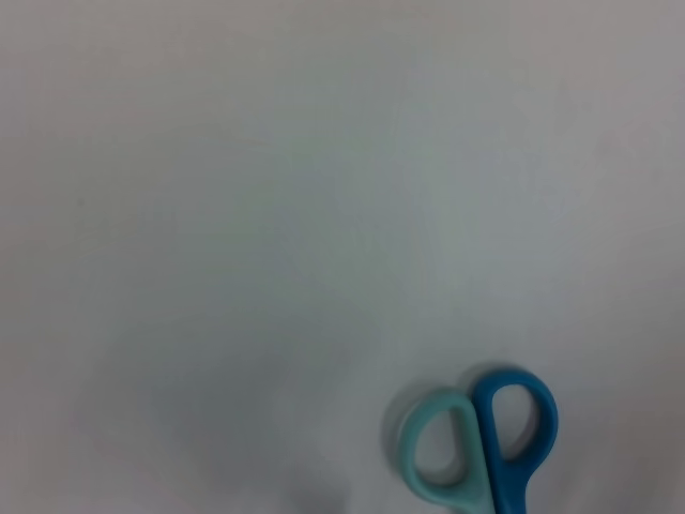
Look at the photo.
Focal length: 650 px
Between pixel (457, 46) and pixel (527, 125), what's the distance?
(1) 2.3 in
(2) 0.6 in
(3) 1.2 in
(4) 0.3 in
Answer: (3)
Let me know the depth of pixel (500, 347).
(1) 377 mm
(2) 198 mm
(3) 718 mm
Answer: (2)
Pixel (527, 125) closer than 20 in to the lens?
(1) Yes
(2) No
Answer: (1)
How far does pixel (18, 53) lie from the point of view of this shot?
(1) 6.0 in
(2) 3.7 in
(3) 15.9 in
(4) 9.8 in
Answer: (1)
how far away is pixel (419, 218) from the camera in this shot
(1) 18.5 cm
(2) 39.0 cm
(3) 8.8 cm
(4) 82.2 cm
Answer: (1)
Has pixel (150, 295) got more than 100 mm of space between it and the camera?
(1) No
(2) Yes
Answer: (2)
